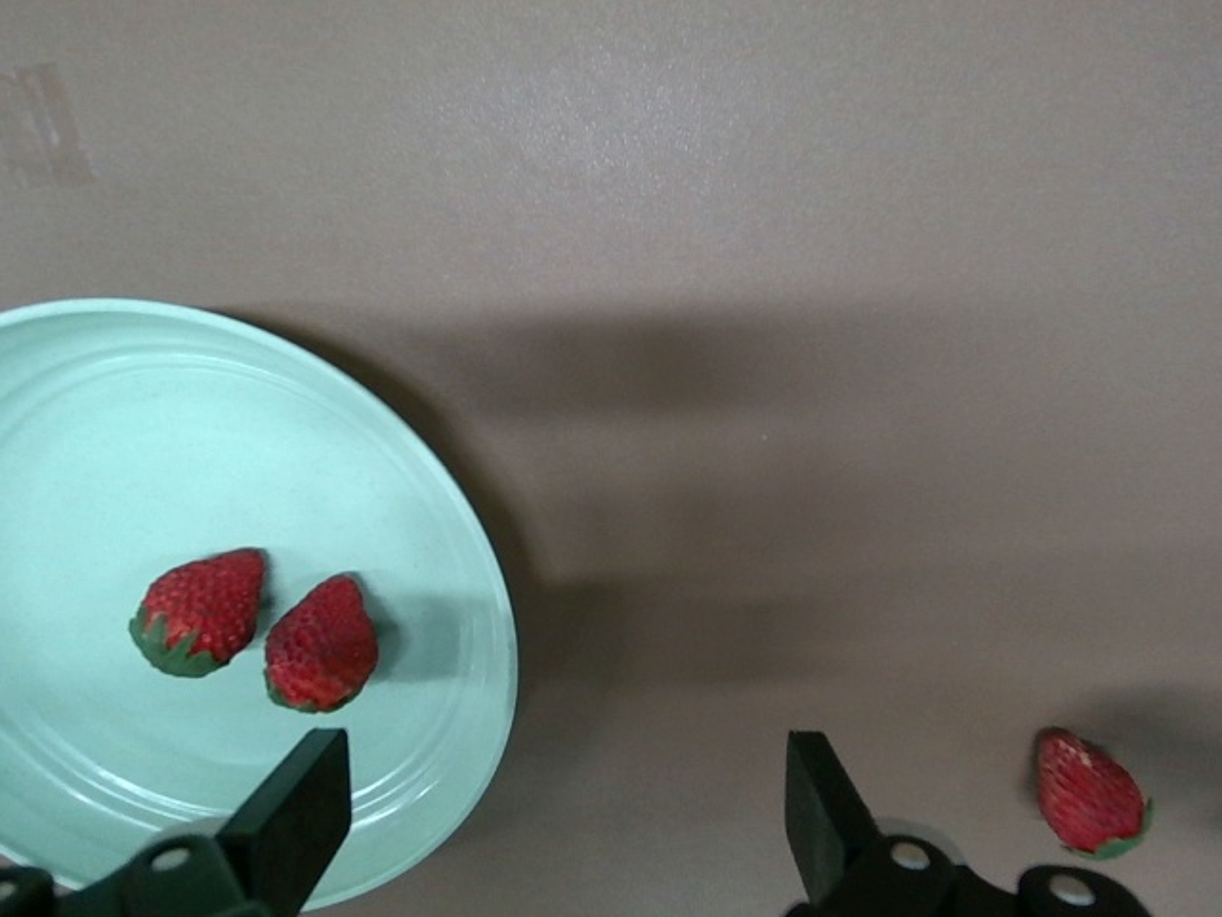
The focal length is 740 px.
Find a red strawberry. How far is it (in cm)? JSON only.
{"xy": [193, 621], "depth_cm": 21.3}
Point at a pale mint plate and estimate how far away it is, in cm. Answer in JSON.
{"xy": [172, 434], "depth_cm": 21.6}
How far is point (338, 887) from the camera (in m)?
0.242
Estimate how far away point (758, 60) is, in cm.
19.0
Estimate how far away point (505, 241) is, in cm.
20.4
